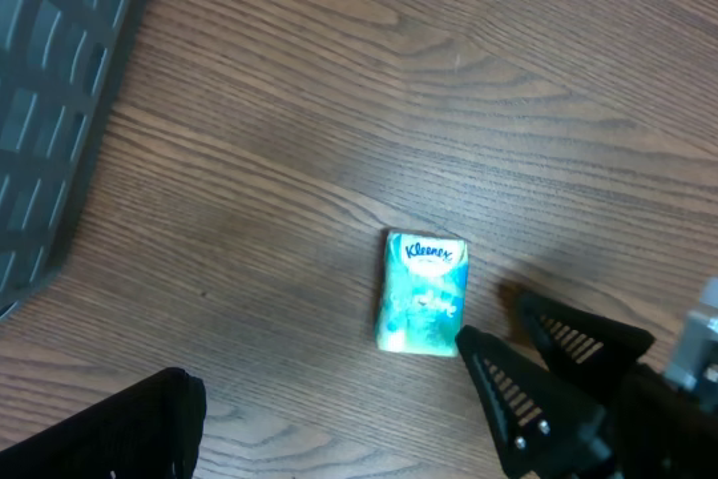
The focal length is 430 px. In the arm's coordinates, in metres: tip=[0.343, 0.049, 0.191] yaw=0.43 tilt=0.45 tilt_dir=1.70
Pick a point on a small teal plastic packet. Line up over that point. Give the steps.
Small teal plastic packet: pixel (426, 261)
Spot straight below the gripper: (360, 282)
Offset right in the picture ≈ 0.040 m
Offset up in the picture ≈ 0.017 m
Picture right, in the arm's axes = (cos(yaw), sin(yaw)) = (cos(0.43), sin(0.43)) = (0.909, 0.417)
Picture up, in the arm's axes = (-sin(yaw), cos(yaw)) = (-0.417, 0.909)
Move = offset right * picture right + offset up * picture up = 0.040 * (0.909, 0.417) + 0.017 * (-0.417, 0.909) = (0.029, 0.032) m
New position = tip + move = (0.343, 0.049) + (0.029, 0.032) = (0.372, 0.081) m
Distance to move = sqrt(0.029^2 + 0.032^2) = 0.043 m
Lined up to begin with (within 0.02 m)? 0.043 >= 0.02, so no
